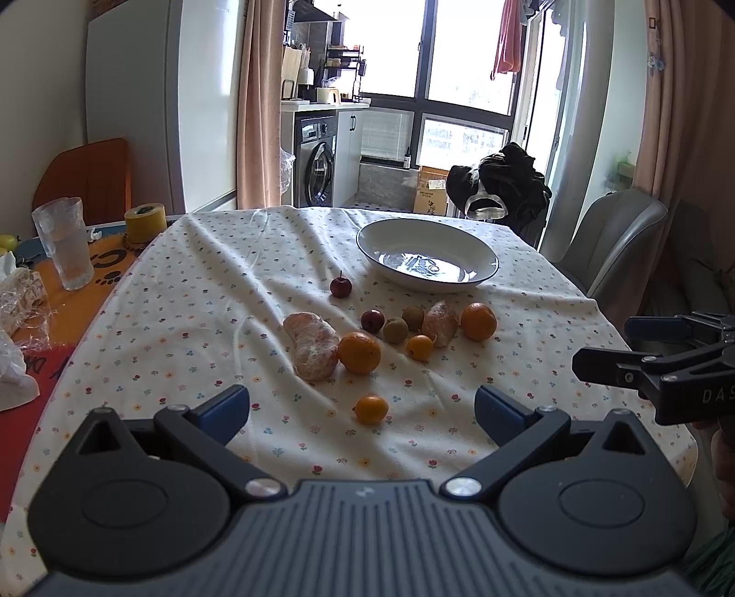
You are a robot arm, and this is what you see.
If a reach ended at the yellow tape roll instead of the small orange fruit @ [358, 351], which way must the arm go to fix it, right or left?
right
If x runs from the photo's left edge rightward, is the yellow tape roll's x minus the small orange fruit @ [358, 351]'s x positive?
no
Scanning the photo bottom row first and moving up, which gets encountered later, the small orange fruit @ [358, 351] or the yellow tape roll?
the yellow tape roll
If someone denied that the small orange fruit @ [358, 351] is nearer the camera than the yellow tape roll, would they be right or wrong?
wrong
Assuming they are the same real size, which would fill less of this camera's frame, the small orange fruit @ [358, 351] or the yellow tape roll?
the yellow tape roll
